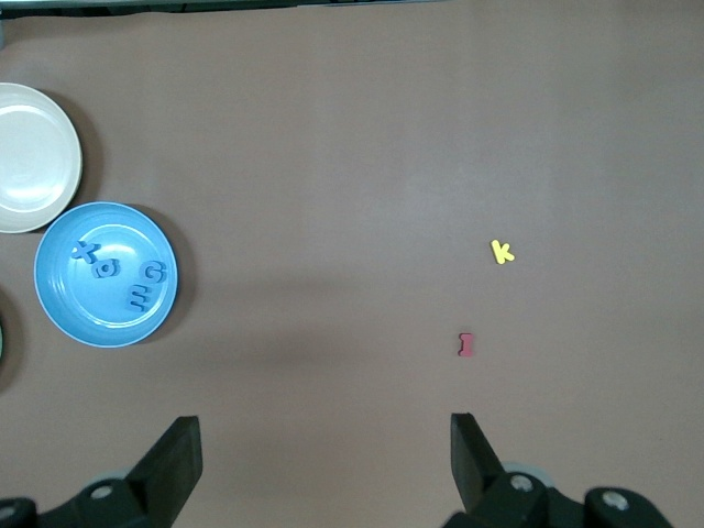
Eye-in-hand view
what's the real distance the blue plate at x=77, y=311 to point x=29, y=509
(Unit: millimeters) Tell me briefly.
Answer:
Between the blue plate at x=77, y=311 and point x=29, y=509, the distance is 587 millimeters.
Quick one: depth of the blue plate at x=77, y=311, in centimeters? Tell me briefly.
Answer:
The estimated depth of the blue plate at x=77, y=311 from the camera is 59 centimeters.
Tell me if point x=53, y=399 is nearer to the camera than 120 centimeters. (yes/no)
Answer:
yes
